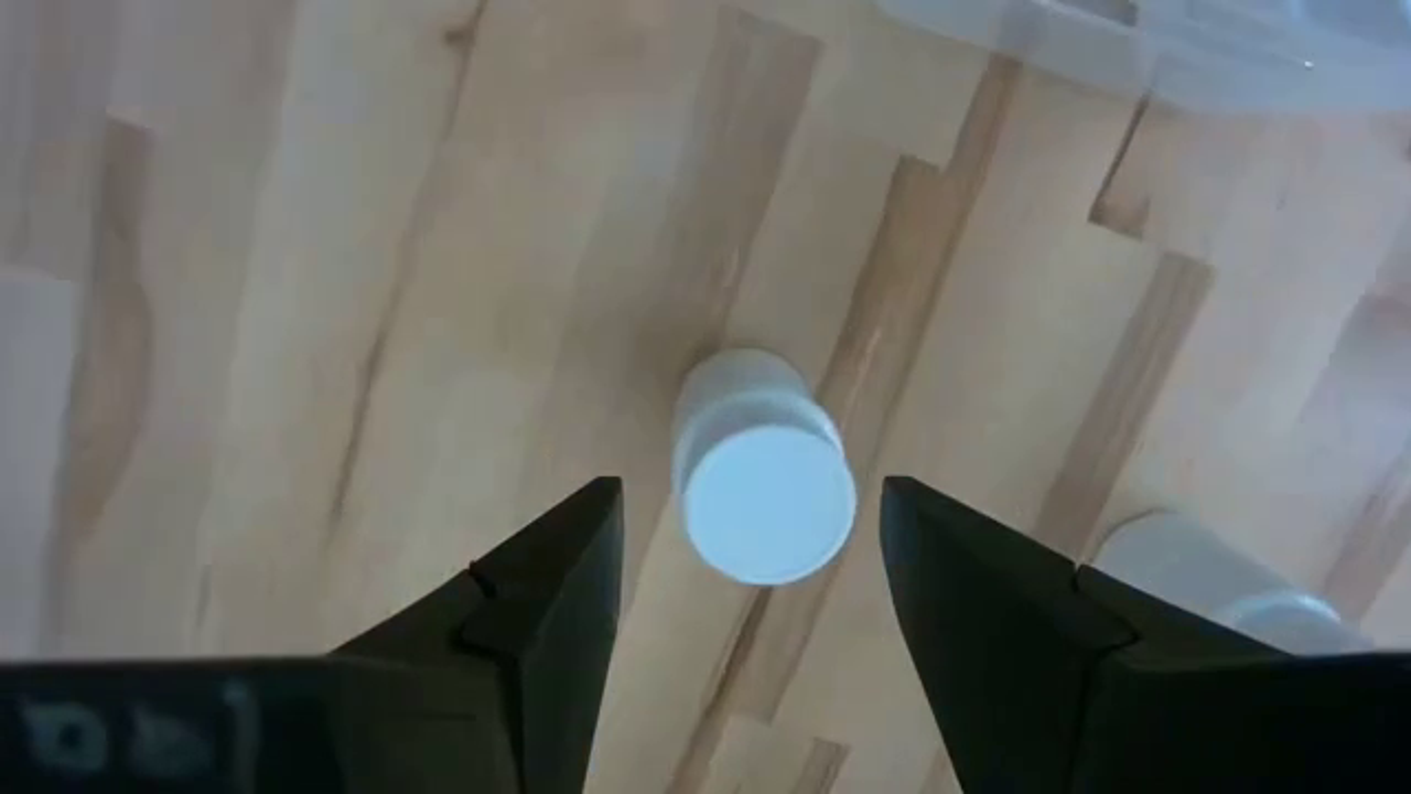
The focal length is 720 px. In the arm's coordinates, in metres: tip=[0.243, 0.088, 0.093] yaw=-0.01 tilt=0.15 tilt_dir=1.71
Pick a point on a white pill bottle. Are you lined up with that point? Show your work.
White pill bottle: pixel (763, 490)
Spot straight below the gripper: (758, 453)
Gap right in the picture ≈ 0.001 m
Gap up in the picture ≈ -0.008 m
Picture right, in the arm's axes = (cos(yaw), sin(yaw)) = (cos(-0.01), sin(-0.01)) = (1.000, -0.010)
Picture up, in the arm's axes = (-sin(yaw), cos(yaw)) = (0.010, 1.000)
Move = gap right × picture right + gap up × picture up = 0.001 × (1.000, -0.010) + (-0.008) × (0.010, 1.000) = (0.001, -0.008) m
Target = tip + move = (0.243, 0.088) + (0.001, -0.008) = (0.244, 0.080) m
Length of the move = √(0.001² + (-0.008)²) = 0.008 m
Lined up (within 0.02 m)? 0.008 < 0.02, so yes
